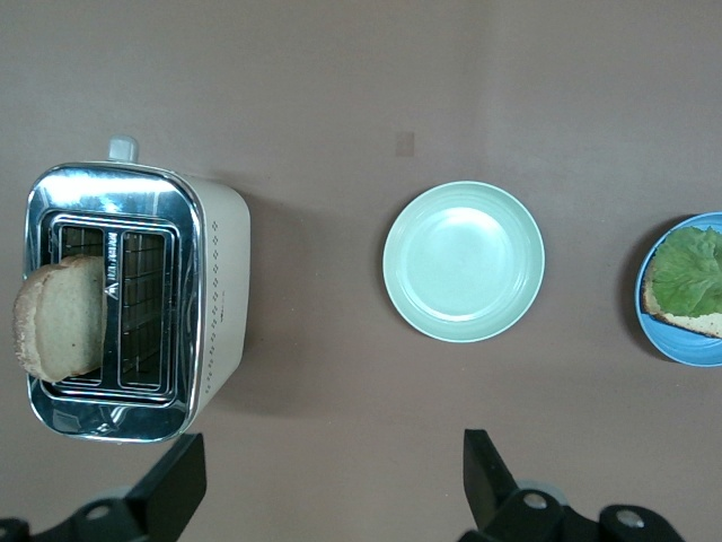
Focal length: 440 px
Prompt: Where is the slice at 59,311 left-right relative to the gripper fingers, and how far in centimeters?
Response: Maybe 23.9 cm left.

Prompt: Where is the toaster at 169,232 left-right relative to the gripper fingers, and how far in centimeters?
Response: Maybe 15.5 cm left.

Prompt: Guess how far the toaster is from the lens. (Unit: centimeters)
Response: The depth is 36.8 cm.

Prompt: Give the depth of the slice at 59,311 relative to the camera. (Unit: centimeters)
Response: Somewhere near 35.3 cm.

Prompt: What up/down adjustment of the end effector, in its own frame, centers it on the slice at 59,311 in centimeters?
Response: Moving 1.7 cm up aligns it.

